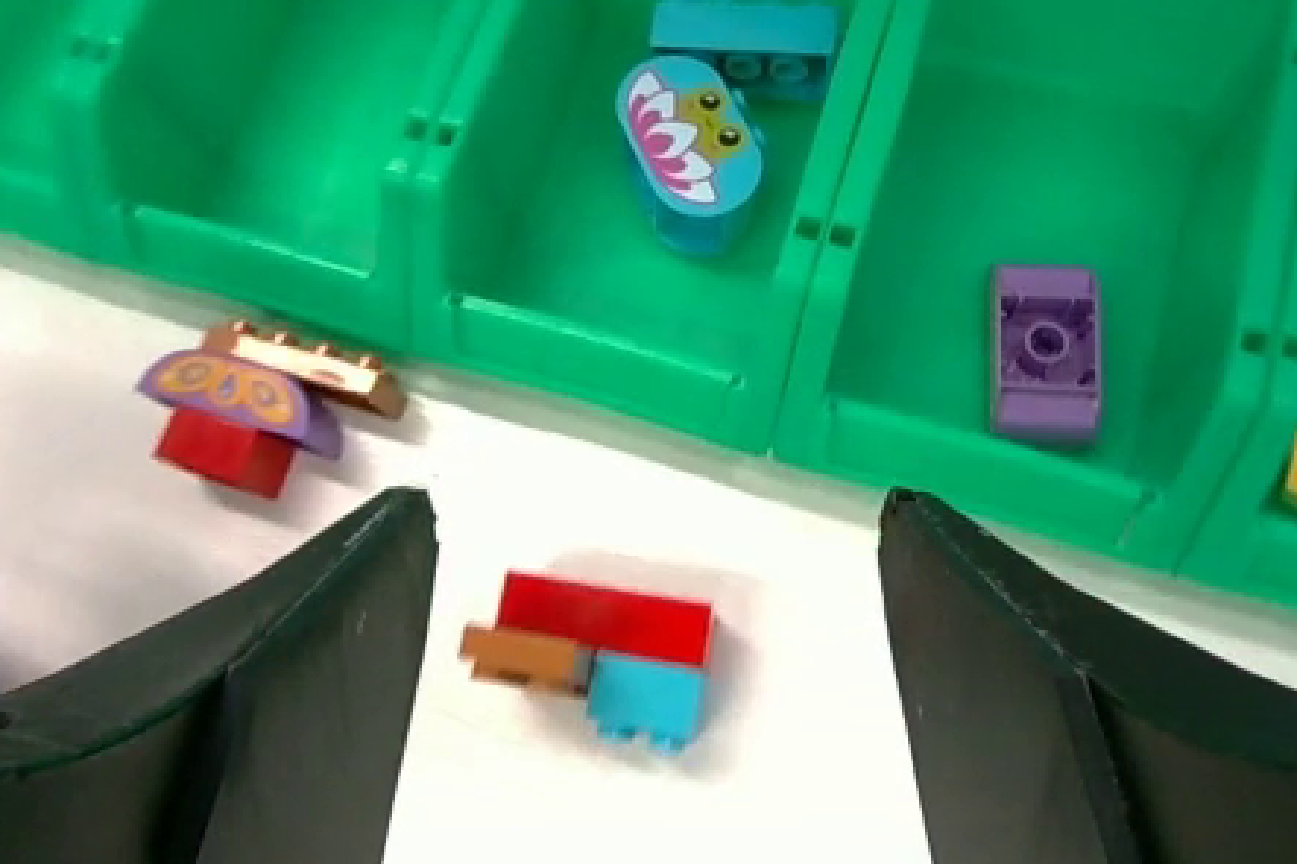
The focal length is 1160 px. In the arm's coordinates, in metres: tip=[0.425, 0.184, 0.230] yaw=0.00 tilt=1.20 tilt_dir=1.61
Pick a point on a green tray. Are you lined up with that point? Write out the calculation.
Green tray: at (1093, 86)
Spot straight below the gripper: (730, 659)
Error right in the picture ≈ 0.131 m
Error up in the picture ≈ 0.192 m
Picture right, in the arm's axes = (cos(yaw), sin(yaw)) = (cos(0.00), sin(0.00)) = (1.000, 0.000)
Picture up, in the arm's axes = (-sin(yaw), cos(yaw)) = (0.000, 1.000)
Move = error right × picture right + error up × picture up = 0.131 × (1.000, 0.000) + 0.192 × (0.000, 1.000) = (0.131, 0.192) m
New position = tip + move = (0.425, 0.184) + (0.131, 0.192) = (0.556, 0.376) m
Length of the move = √(0.131² + 0.192²) = 0.232 m
Lined up (within 0.02 m)? 0.232 ≥ 0.02, so no
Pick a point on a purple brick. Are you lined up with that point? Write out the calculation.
Purple brick: at (1049, 326)
Spot straight below the gripper: (730, 659)
Error right in the picture ≈ 0.103 m
Error up in the picture ≈ 0.098 m
Picture right, in the arm's axes = (cos(yaw), sin(yaw)) = (cos(0.00), sin(0.00)) = (1.000, 0.000)
Picture up, in the arm's axes = (-sin(yaw), cos(yaw)) = (0.000, 1.000)
Move = error right × picture right + error up × picture up = 0.103 × (1.000, 0.000) + 0.098 × (0.000, 1.000) = (0.103, 0.098) m
New position = tip + move = (0.425, 0.184) + (0.103, 0.098) = (0.528, 0.282) m
Length of the move = √(0.103² + 0.098²) = 0.142 m
Lined up (within 0.02 m)? 0.142 ≥ 0.02, so no
